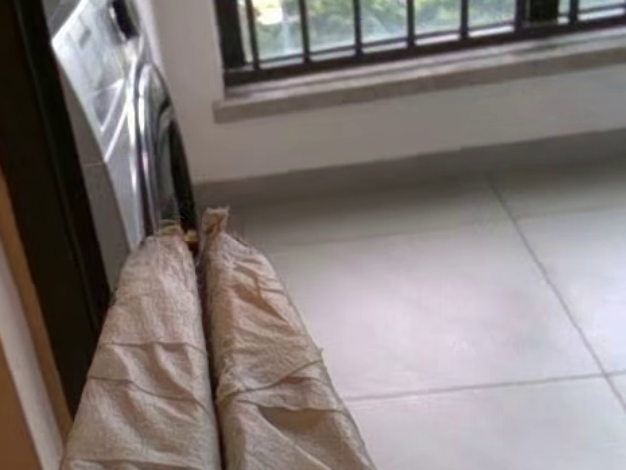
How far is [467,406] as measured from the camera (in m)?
1.632

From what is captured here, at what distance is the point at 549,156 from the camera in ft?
7.655

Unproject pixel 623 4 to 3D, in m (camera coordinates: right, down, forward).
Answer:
(0.704, -0.534, 2.296)

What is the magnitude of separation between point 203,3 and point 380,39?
464 millimetres

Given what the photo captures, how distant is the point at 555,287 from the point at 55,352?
4.654 feet

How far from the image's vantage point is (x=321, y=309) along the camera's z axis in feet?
6.221

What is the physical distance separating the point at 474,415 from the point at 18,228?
116.9cm

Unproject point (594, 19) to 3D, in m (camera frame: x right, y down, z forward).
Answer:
(0.641, -0.504, 2.299)

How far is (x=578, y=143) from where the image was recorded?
7.601 ft

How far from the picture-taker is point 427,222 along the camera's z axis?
84.28 inches

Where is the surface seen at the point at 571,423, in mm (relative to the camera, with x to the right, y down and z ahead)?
(425, 322, 1580)

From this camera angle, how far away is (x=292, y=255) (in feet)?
6.793

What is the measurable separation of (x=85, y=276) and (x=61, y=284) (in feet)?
0.063

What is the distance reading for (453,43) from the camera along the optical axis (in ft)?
7.555

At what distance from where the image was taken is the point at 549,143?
2.310 m

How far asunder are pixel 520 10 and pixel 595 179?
1.456 ft

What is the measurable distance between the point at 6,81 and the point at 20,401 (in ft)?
0.709

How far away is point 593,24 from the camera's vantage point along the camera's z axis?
2.296m
